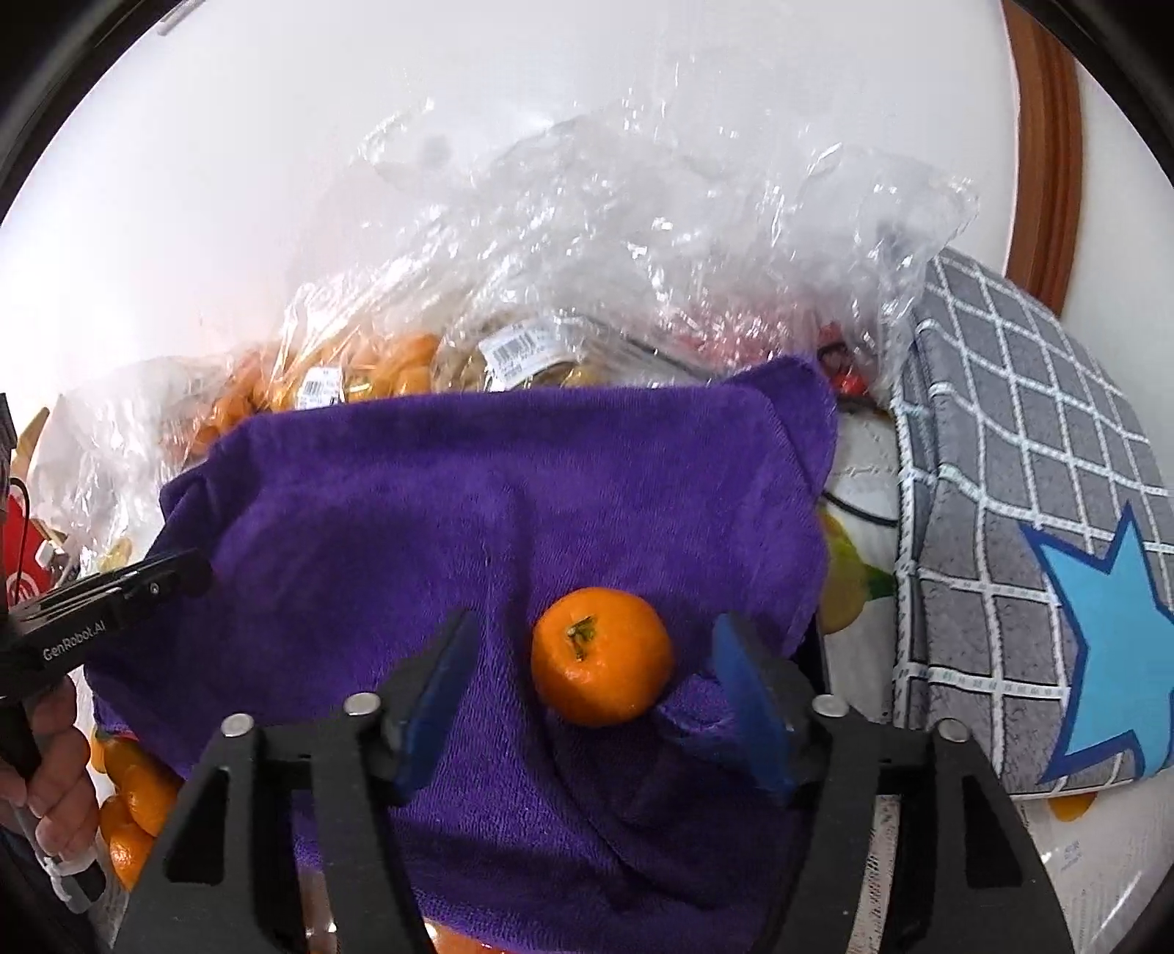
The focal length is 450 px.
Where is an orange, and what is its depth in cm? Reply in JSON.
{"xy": [601, 657], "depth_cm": 11.6}
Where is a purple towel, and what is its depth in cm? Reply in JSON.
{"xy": [340, 525], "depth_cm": 20.9}
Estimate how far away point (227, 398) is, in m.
0.290
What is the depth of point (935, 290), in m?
0.184
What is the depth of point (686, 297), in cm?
23.4
